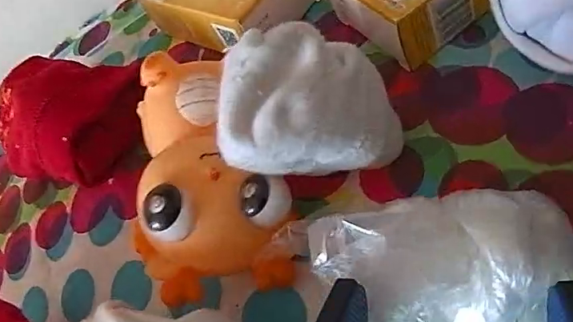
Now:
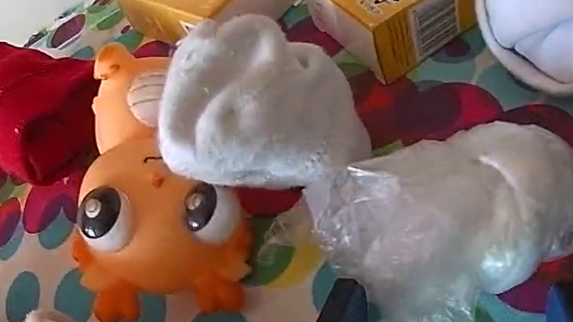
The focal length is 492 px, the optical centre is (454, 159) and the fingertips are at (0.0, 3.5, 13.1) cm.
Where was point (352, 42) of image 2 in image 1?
[375, 32]
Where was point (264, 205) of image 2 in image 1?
[311, 190]
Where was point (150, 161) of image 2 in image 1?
[206, 157]
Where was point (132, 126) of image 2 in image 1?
[182, 127]
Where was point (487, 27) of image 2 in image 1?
[500, 15]
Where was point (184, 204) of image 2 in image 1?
[240, 193]
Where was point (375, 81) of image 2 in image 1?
[401, 68]
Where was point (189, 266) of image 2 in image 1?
[246, 249]
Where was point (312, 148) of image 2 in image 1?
[355, 136]
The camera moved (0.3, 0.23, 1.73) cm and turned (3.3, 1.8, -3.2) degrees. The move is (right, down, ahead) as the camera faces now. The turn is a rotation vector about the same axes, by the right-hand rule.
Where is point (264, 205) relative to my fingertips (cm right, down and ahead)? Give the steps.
Match in image 1: (311, 190)
Lens distortion: too large to triangulate
Estimated depth: about 15.3 cm
Right of the camera: about -6.3 cm
Down from the camera: about 1.5 cm
Offset = (right, down, depth) - fingertips = (-6.3, 1.5, 15.3) - (0.0, 3.5, 13.1) = (-6.3, -2.0, 2.2) cm
Would the fingertips close on that exact spot? no
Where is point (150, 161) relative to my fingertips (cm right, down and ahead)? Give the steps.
Match in image 1: (206, 157)
Lens distortion: too large to triangulate
Estimated depth: about 11.2 cm
Right of the camera: about -8.0 cm
Down from the camera: about 0.0 cm
Offset = (right, down, depth) - fingertips = (-8.0, 0.0, 11.2) - (0.0, 3.5, 13.1) = (-8.0, -3.5, -1.9) cm
Would the fingertips close on that exact spot? no
